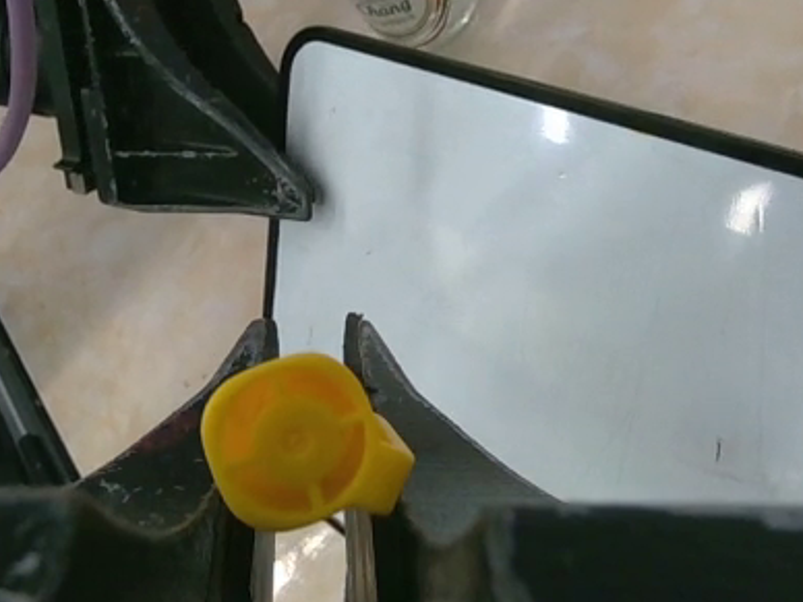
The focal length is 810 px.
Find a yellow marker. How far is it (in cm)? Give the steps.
Pixel: (299, 447)
Edge pixels: (293, 356), (318, 519)
Size in pixels = sqrt((318 - 293)^2 + (519 - 356)^2) = 165 px
Actual size ≈ 1.7 cm
Depth = focal length * actual size / size in pixels = 810 * 1.7 / 165 = 8.3 cm
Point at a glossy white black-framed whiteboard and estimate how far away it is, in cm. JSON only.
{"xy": [657, 309], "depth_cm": 22.5}
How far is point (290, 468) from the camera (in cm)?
8.4
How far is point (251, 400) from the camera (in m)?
0.086
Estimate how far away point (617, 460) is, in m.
0.242
